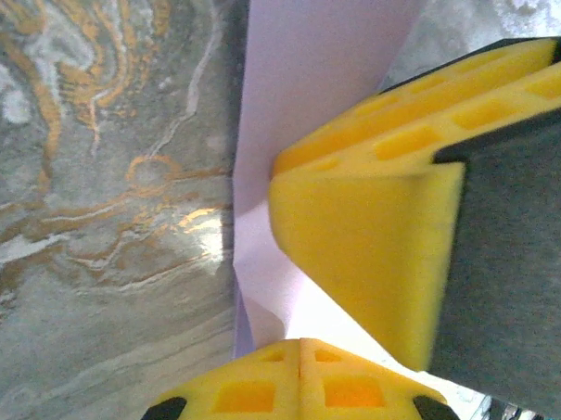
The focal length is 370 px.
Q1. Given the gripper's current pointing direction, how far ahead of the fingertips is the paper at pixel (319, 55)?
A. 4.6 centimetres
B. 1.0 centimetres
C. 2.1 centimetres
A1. C.

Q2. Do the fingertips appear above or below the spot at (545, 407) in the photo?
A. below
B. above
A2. B.

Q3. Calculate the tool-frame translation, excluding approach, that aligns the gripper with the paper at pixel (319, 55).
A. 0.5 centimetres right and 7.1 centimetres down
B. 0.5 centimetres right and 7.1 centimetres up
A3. B.

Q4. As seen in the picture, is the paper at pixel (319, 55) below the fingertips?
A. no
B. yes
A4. A.

